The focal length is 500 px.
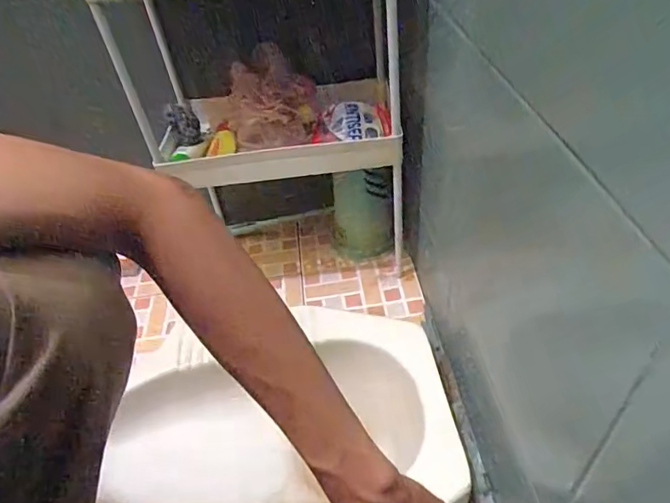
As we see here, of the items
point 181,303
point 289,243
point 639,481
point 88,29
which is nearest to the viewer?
point 181,303

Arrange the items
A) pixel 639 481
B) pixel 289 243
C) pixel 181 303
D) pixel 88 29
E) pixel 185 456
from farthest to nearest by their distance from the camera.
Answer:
pixel 289 243, pixel 185 456, pixel 88 29, pixel 639 481, pixel 181 303

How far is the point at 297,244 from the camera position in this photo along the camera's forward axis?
0.948 metres

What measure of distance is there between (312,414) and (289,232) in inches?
24.42

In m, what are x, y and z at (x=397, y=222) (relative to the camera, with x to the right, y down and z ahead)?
(0.103, -0.048, 0.819)

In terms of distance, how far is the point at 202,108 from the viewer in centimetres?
86.5

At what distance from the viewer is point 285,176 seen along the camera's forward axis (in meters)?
0.718

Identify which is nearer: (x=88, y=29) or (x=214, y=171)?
(x=88, y=29)

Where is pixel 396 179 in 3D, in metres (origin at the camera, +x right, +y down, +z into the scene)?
(0.091, -0.107, 0.735)

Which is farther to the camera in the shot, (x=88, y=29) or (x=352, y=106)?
(x=352, y=106)

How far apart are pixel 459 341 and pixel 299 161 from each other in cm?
35.4

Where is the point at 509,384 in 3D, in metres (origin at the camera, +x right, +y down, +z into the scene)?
(0.233, 0.177, 0.663)

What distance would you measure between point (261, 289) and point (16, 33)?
0.570m

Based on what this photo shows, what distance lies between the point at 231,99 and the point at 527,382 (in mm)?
608

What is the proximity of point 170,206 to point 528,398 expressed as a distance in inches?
20.61

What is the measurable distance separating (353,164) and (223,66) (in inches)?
10.32

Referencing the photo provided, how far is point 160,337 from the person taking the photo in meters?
0.829

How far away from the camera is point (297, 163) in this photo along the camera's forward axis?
27.34 inches

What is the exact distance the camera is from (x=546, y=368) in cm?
64.8

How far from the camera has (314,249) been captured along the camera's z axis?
92.9 cm

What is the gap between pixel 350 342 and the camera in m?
0.725

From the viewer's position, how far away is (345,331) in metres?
0.736
